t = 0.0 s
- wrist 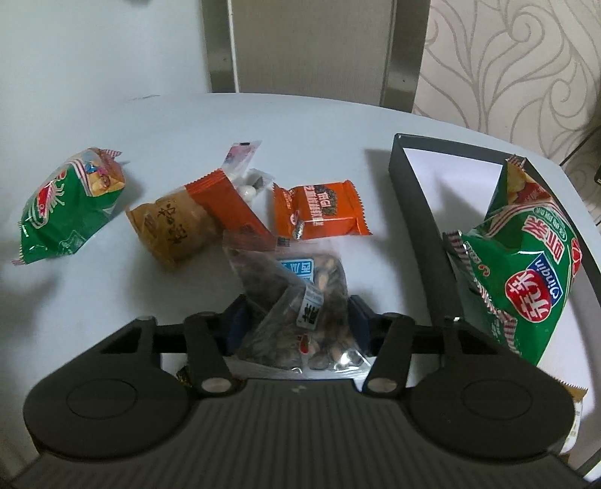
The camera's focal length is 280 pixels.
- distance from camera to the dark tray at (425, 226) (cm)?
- 17.7 cm
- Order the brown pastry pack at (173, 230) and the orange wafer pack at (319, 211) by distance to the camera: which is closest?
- the brown pastry pack
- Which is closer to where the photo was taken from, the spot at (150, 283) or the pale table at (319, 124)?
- the spot at (150, 283)
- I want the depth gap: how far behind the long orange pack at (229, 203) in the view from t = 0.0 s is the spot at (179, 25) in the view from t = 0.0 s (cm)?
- 24.8 cm
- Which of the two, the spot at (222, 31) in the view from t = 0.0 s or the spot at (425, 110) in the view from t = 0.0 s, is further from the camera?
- the spot at (425, 110) in the view from t = 0.0 s
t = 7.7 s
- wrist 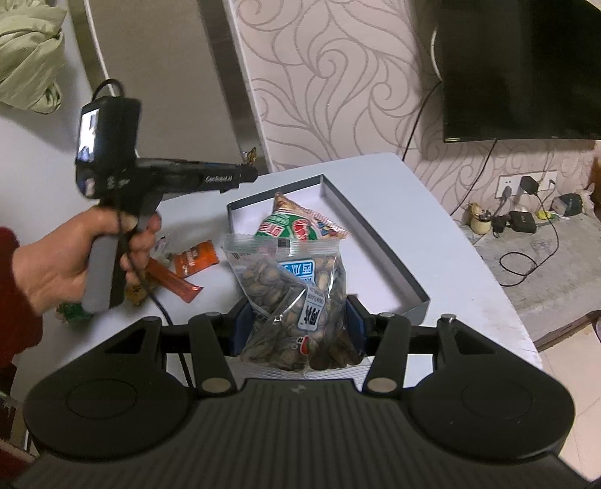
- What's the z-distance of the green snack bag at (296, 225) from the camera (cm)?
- 32.8 cm
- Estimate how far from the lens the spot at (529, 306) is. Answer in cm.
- 58.2 cm
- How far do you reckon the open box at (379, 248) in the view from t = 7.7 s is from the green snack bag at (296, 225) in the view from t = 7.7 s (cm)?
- 10.7 cm
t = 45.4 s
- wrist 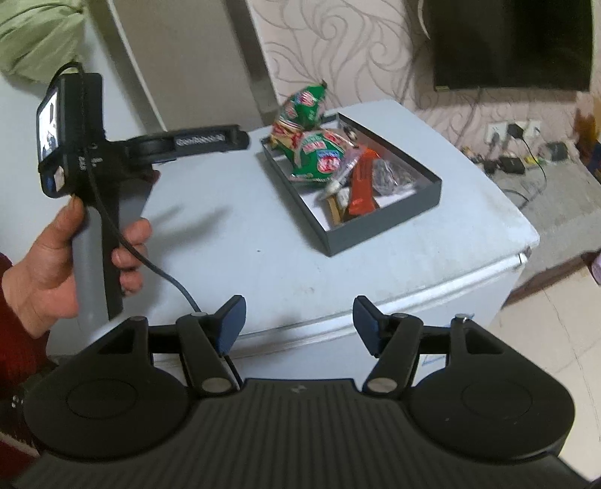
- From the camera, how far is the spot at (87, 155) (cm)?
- 13.0 cm
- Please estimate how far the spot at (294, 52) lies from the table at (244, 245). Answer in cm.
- 58.0 cm
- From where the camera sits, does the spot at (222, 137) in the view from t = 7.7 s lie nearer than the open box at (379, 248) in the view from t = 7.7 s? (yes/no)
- no
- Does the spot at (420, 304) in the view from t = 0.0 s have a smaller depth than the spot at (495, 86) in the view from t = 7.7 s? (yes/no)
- yes
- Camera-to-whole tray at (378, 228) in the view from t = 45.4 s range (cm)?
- 33.7 cm
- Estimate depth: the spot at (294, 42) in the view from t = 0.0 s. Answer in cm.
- 39.9 cm
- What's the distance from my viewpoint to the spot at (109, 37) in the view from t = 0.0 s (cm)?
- 36.3 cm
